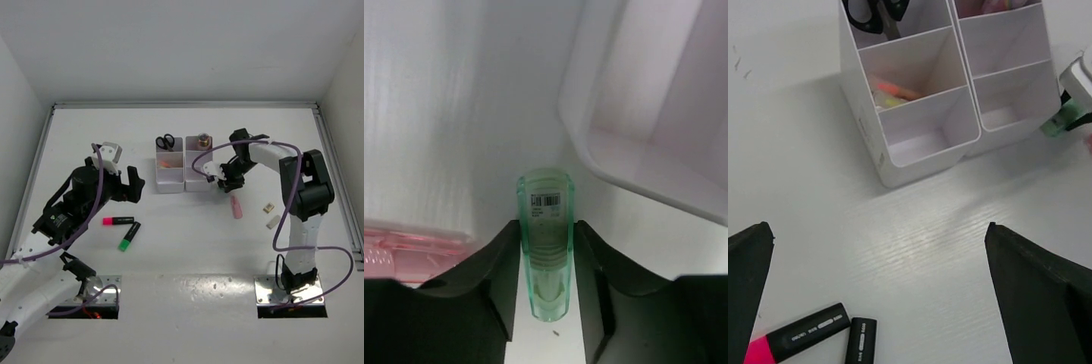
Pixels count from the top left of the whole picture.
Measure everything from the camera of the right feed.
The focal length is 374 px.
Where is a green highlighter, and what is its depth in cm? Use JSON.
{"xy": [857, 362], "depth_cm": 33.4}
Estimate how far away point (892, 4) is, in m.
0.332
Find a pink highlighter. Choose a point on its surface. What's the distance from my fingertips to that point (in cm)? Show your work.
Where the fingertips would meet: pixel (877, 232), depth ≈ 14.9 cm
Pink highlighter: pixel (796, 338), depth ≈ 33.2 cm
Forward = object depth − fingertip depth = 33.2 − 14.9 = 18.3 cm
Right of the fingertips ≈ -8.1 cm
Down from the fingertips ≈ 11.8 cm
Straight-line distance = √(forward² + right² + down²) = √(18.3² + (-8.1)² + 11.8²) = 23.2 cm
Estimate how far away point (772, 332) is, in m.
0.334
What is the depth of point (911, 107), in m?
0.342
